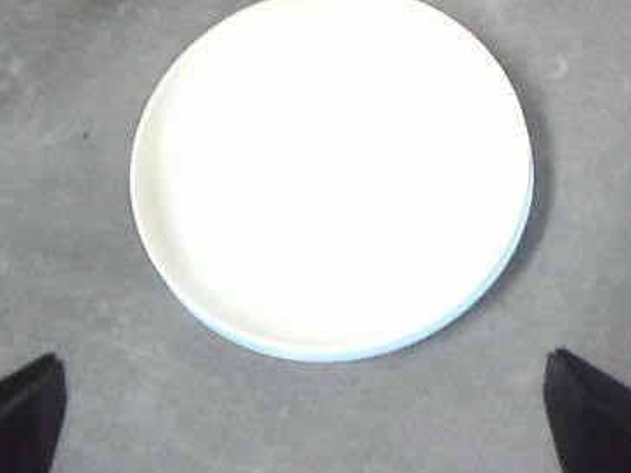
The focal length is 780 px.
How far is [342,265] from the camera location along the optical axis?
1.309 feet

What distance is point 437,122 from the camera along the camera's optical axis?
42.0 cm

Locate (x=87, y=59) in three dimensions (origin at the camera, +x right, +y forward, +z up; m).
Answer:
(-0.144, 0.486, 0.112)

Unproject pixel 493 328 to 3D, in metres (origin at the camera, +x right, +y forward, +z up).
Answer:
(0.084, 0.376, -0.043)

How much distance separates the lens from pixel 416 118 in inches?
16.74

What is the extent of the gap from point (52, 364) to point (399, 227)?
0.295 m

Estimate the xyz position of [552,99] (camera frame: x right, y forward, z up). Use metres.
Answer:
(0.128, 0.421, 0.074)

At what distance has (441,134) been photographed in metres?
0.417

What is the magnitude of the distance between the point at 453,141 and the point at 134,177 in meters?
0.171

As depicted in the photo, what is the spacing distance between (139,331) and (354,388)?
0.116 metres

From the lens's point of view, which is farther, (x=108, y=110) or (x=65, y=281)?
(x=108, y=110)

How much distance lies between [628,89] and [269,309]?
222 mm

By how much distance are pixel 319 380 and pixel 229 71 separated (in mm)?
185

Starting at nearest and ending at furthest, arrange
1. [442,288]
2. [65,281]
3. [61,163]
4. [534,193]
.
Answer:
1. [442,288]
2. [534,193]
3. [65,281]
4. [61,163]

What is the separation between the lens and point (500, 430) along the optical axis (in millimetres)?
356

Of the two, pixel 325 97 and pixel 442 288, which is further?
pixel 325 97

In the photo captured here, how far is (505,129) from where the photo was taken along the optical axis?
395 millimetres

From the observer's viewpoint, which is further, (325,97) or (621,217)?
(325,97)

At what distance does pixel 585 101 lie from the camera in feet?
1.366

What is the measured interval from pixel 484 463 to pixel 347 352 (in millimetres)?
76

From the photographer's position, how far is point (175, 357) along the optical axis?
1.304 feet

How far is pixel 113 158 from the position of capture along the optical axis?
0.453m

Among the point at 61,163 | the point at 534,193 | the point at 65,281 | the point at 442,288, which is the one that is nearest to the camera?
the point at 442,288
